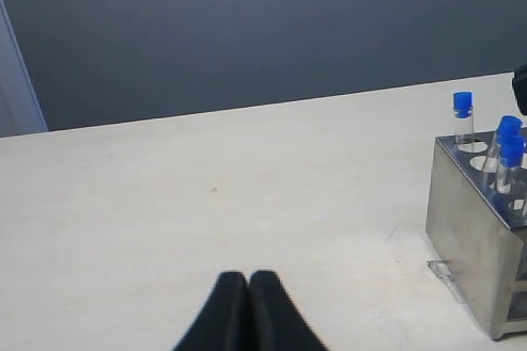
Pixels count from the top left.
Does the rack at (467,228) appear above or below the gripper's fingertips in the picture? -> Above.
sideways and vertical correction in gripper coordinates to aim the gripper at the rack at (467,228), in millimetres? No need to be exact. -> Right: 152 mm / down: 90 mm.
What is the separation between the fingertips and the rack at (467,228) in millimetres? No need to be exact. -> Approximately 283 mm.
